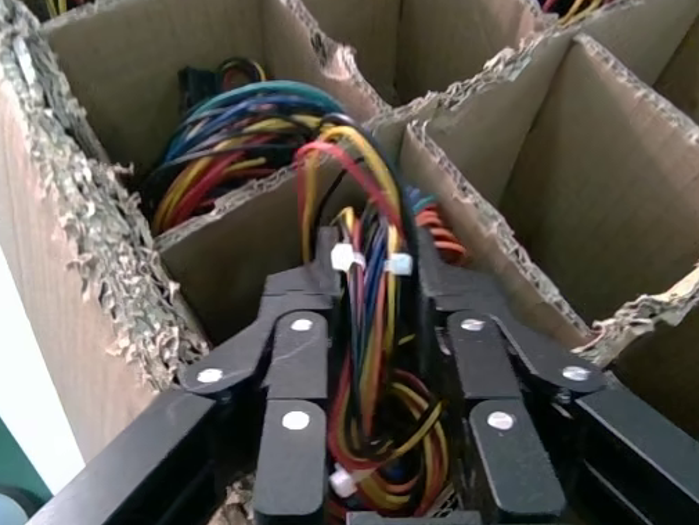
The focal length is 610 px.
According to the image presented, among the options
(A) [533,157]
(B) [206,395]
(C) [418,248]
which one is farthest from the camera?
(A) [533,157]

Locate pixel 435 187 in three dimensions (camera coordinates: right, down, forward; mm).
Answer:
(27, -24, 191)

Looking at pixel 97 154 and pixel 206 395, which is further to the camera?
pixel 97 154

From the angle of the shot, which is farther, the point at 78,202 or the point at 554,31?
the point at 554,31

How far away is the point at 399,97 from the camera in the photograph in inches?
12.92

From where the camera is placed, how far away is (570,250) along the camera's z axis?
0.26m

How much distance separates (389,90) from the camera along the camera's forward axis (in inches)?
12.82

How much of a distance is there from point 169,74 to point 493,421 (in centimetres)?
20.2

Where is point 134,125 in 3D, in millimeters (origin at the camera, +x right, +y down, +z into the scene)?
(-89, -57, 247)

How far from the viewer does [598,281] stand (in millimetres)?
257

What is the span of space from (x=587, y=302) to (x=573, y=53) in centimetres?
11.1

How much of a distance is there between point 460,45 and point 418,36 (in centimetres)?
2.9

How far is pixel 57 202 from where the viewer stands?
0.16 metres

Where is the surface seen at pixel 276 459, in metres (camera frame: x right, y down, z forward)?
(-0.010, 0.026, 0.082)

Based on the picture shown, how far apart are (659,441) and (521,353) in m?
0.03

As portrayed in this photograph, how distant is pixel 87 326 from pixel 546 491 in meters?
0.13

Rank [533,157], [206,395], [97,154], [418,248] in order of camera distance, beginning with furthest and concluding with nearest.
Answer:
[533,157] > [97,154] > [418,248] > [206,395]

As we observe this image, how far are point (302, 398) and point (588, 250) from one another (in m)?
0.19

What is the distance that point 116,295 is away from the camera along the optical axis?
143 millimetres

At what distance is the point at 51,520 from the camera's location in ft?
0.24

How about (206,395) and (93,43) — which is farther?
(93,43)

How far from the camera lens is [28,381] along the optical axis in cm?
42.5

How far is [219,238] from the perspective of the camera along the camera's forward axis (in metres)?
0.18
